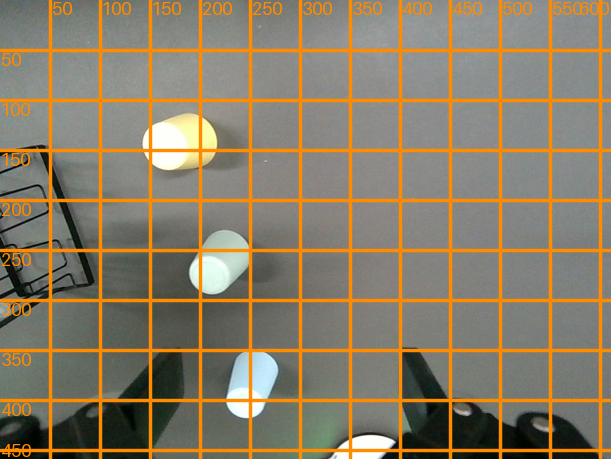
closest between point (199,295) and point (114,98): point (114,98)
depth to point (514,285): 56.2 cm
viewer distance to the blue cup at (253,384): 55.4 cm
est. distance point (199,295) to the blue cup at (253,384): 16.4 cm
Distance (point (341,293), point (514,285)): 26.6 cm
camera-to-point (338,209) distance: 54.2 cm
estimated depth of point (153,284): 59.9 cm
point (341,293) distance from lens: 58.3 cm
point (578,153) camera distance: 49.7 cm
